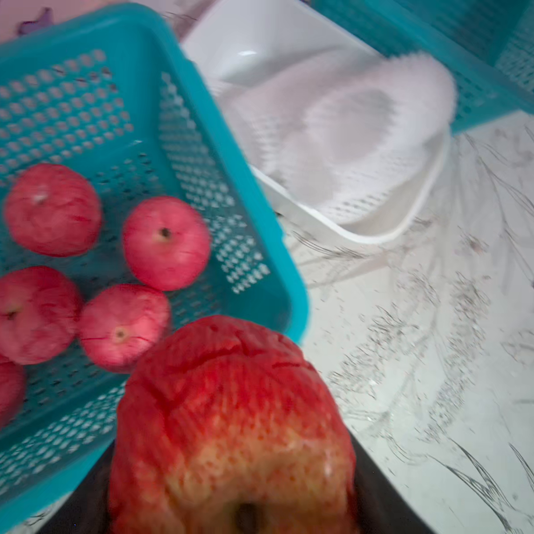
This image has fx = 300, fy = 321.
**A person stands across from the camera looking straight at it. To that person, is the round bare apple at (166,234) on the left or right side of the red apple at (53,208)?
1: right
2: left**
2

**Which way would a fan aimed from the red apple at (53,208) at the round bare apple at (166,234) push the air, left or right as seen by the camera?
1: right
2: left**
1

